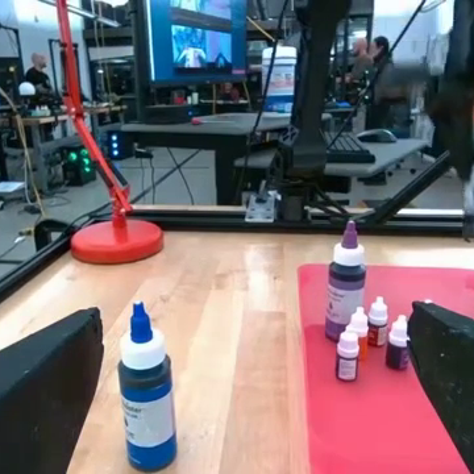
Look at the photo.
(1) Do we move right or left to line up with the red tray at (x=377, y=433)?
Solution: Right
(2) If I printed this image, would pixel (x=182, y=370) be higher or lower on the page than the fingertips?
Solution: Lower
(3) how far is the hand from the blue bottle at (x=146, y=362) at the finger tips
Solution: 17cm
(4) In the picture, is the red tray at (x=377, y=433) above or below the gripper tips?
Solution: Below
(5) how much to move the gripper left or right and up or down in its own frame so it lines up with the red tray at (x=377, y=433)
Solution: 11cm right, then 19cm down
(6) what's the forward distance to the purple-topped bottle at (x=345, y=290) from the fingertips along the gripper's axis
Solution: 27cm
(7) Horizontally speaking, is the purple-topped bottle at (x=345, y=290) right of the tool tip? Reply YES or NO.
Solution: YES
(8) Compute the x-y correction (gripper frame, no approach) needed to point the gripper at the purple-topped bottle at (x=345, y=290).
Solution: 12cm right, then 13cm down
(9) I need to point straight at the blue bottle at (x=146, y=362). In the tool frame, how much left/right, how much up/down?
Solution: 5cm left, then 11cm down
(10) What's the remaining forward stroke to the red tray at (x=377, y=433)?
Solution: 16cm
